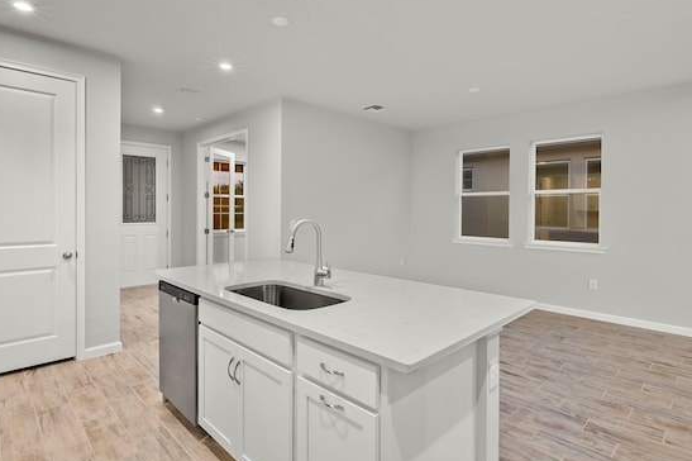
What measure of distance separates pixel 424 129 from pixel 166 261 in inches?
185

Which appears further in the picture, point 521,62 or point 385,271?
point 385,271

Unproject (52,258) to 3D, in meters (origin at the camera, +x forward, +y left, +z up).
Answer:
(3.13, 2.31, -0.22)

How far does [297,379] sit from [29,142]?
115 inches

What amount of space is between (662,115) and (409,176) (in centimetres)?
326

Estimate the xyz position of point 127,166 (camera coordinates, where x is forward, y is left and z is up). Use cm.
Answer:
(613, 339, 100)

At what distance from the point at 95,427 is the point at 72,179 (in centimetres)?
193

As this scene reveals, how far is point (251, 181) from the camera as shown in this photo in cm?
489

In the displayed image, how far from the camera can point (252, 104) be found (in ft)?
15.8

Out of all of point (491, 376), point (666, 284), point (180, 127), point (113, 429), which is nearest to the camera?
point (491, 376)

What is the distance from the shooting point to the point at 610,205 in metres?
4.52

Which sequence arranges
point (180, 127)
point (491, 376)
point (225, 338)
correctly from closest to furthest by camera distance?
point (491, 376)
point (225, 338)
point (180, 127)

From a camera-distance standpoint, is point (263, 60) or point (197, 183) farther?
point (197, 183)

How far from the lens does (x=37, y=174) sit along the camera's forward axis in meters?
3.03

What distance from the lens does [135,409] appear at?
8.27 feet

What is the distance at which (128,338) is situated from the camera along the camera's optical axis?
3842mm

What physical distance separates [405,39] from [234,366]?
257 cm

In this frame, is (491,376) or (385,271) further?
(385,271)

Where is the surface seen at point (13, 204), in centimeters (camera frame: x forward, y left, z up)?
(294, 247, 19)

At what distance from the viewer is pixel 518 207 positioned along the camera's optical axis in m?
5.24

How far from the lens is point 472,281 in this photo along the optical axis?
576 centimetres

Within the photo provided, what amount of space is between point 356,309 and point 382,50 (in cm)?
236

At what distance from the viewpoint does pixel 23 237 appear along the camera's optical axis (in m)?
3.00
